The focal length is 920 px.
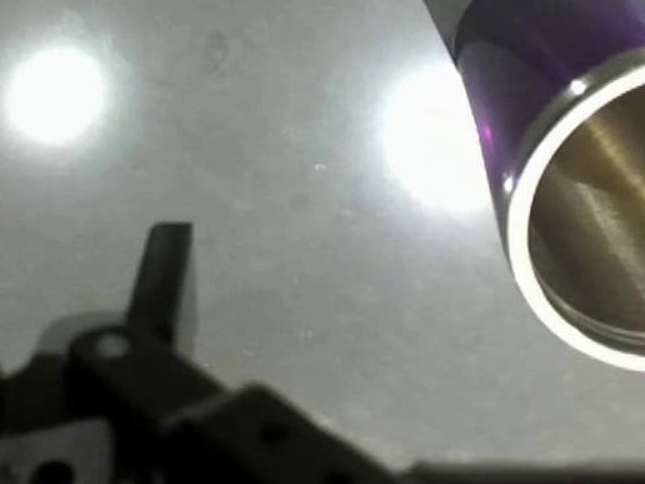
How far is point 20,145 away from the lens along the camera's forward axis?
0.383 m

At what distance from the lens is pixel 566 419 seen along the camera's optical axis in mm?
449

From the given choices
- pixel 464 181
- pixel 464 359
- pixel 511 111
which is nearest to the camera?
pixel 511 111

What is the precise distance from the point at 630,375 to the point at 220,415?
0.378 m

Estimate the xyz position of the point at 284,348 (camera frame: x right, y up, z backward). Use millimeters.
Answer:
(-18, -49, -431)

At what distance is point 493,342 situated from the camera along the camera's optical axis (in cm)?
42.9

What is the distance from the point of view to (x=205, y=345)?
0.430m

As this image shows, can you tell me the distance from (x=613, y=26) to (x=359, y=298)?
0.683 feet

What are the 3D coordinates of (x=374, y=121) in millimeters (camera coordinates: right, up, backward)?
(21, 50, -379)

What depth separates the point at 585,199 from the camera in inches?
10.38

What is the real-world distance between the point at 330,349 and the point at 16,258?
0.149 m

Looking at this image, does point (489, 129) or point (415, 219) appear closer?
point (489, 129)

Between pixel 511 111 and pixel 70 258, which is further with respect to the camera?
pixel 70 258

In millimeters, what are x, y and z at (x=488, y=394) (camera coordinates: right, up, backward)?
(77, -71, -442)

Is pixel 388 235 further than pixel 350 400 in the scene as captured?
No

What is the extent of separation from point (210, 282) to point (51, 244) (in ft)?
0.238

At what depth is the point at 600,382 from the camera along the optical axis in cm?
43.9

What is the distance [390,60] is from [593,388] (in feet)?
0.612

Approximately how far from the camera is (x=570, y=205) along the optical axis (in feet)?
0.853

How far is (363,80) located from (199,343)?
0.147 meters

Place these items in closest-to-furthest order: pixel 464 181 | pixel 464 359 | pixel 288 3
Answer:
pixel 288 3
pixel 464 181
pixel 464 359

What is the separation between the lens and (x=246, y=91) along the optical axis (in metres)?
0.373

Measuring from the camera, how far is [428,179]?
391mm
